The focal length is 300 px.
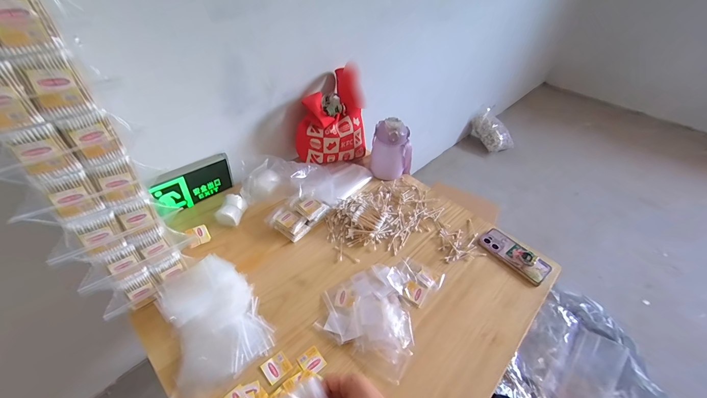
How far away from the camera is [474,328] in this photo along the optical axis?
1.927ft

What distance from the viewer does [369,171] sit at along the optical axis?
3.034 ft

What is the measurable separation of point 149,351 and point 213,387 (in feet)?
0.445

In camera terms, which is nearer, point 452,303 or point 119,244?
point 119,244

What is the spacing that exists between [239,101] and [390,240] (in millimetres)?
548

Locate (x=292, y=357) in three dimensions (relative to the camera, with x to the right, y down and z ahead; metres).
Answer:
(-0.111, 0.285, 0.539)

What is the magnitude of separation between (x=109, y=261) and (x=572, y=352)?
1.288 meters

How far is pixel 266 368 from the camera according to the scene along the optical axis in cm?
52.3

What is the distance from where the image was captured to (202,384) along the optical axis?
49.9cm

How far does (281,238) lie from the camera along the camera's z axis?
718 mm

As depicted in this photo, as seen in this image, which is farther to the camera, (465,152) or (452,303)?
(465,152)

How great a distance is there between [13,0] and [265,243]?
1.722ft

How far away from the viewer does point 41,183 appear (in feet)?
1.321

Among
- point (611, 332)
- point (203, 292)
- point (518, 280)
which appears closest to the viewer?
point (203, 292)

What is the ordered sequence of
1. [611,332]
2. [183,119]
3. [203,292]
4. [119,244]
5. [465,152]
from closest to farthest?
[119,244]
[203,292]
[183,119]
[611,332]
[465,152]

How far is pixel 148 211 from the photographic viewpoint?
510 millimetres

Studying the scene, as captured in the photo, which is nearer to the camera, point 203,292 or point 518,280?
point 203,292

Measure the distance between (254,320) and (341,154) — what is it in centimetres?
52.9

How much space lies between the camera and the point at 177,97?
0.731m

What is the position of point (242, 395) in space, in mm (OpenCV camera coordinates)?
(-182, 322, 490)

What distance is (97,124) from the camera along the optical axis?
0.413 m

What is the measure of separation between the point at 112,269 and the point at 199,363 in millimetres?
218

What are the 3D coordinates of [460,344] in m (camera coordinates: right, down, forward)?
(0.202, 0.275, 0.565)
